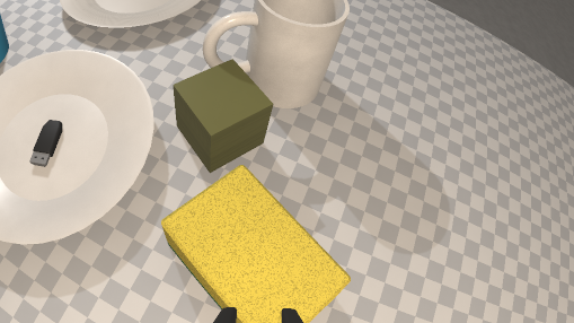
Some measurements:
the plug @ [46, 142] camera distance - 22.4 cm
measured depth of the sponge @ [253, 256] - 18.9 cm
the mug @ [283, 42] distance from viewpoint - 23.5 cm
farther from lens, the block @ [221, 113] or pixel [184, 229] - the block @ [221, 113]
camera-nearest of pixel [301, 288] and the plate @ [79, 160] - pixel [301, 288]
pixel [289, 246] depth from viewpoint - 19.6 cm
